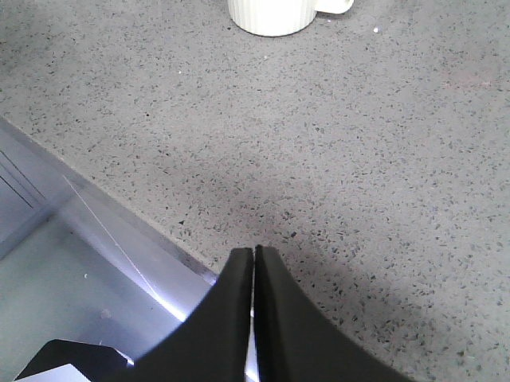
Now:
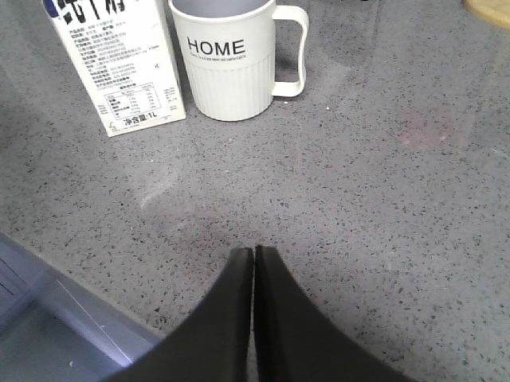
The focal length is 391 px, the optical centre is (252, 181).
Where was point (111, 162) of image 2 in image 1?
[137, 70]
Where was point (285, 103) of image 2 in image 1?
[329, 21]
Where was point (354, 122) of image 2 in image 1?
[403, 48]
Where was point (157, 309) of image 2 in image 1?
[181, 222]
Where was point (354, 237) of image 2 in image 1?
[392, 169]
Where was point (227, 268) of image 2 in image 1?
on the gripper
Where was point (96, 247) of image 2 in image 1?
[120, 155]
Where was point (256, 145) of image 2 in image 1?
[294, 64]
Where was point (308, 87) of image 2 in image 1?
[356, 6]
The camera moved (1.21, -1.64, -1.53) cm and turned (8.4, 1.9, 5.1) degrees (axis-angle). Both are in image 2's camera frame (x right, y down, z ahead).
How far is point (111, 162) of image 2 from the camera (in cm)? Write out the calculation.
Same point in image 1: (137, 70)
Lens distortion: small
Without the rotation = (137, 70) rotated by (-8.4, -1.9, -5.1) degrees = (119, 140)
Disparity in y = 140 - 162 = -22 px
Pixels from centre = 140 - 181 = -41 px
Depth = (focal length * move down - pixels from centre * move ahead) / disparity = (391 * (-1.64) - (-41) * (-1.53)) / (-22) = (-641.24 - 62.73) / (-22) = -703.97 / (-22) = 32.0 cm
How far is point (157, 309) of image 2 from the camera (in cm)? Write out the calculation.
Same point in image 1: (181, 222)
Lens distortion: small
Without the rotation = (181, 222) rotated by (-8.4, -1.9, -5.1) degrees = (172, 289)
Disparity in y = 289 - 309 = -20 px
Pixels from centre = 289 - 181 = 108 px
Depth = (focal length * move down - pixels from centre * move ahead) / disparity = (391 * (-1.64) - 108 * (-1.53)) / (-20) = (-641.24 - (-165.24)) / (-20) = -476 / (-20) = 23.8 cm
